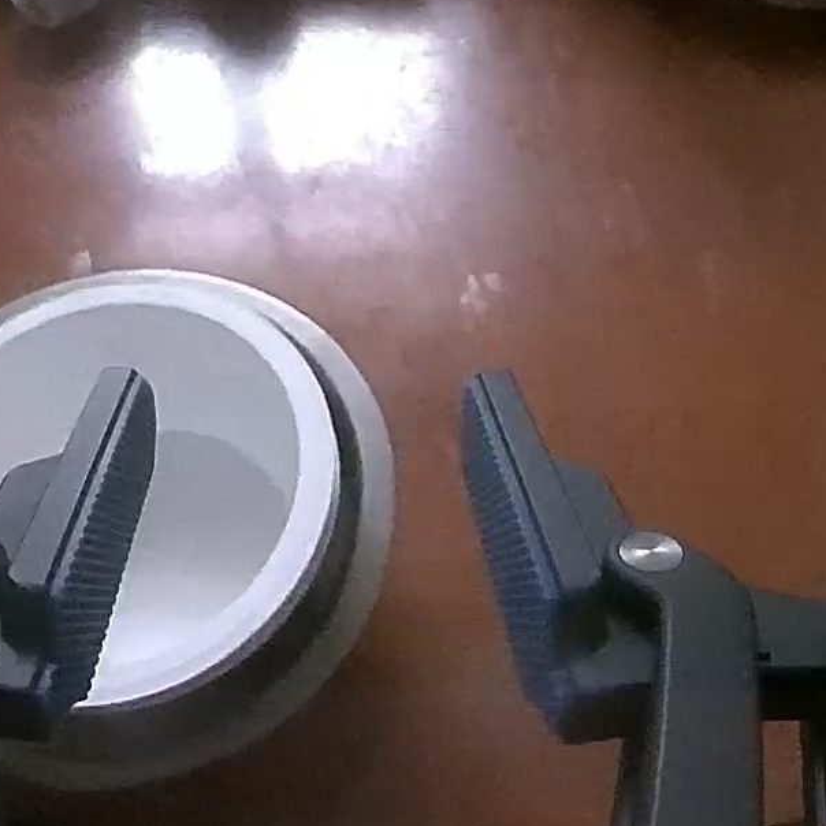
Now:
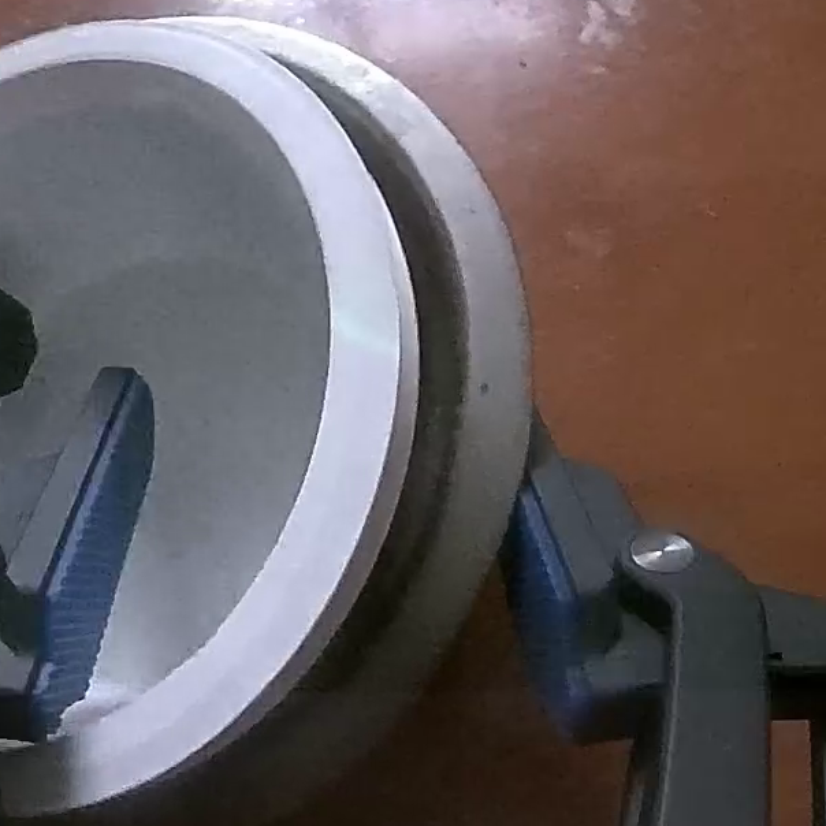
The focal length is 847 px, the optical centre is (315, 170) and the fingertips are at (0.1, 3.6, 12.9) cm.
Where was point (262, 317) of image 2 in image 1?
[231, 468]
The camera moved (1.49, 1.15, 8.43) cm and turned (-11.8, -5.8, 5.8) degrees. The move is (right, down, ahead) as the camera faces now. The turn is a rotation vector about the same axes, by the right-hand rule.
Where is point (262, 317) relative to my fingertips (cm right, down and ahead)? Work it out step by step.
In image 1: (231, 468)
Lens distortion: small
Corrected for the turn = (231, 468) rotated by (11.8, 5.8, -5.8) degrees = (340, 285)
Disparity in x = 340 - 262 = 78 px
Pixels from centre = 340 - 315 = 25 px
Depth = (focal length * move right - pixels from centre * move ahead) / disparity = (847 * 1.49 - 25 * 8.43) / 78 = (1262.03 - 210.75) / 78 = 1051.28 / 78 = 13.5 cm
Right of the camera = (x - centre x) * depth / focal length = (262 - 315) * 13.5 / 847 = -0.8 cm
Down from the camera = (y - centre y) * depth / focal length = (317 - 170) * 13.5 / 847 = 2.3 cm
Offset = (right, down, depth) - fingertips = (-0.8, 2.3, 13.5) - (0.1, 3.6, 12.9) = (-0.9, -1.3, 0.6) cm
Between the fingers? maybe
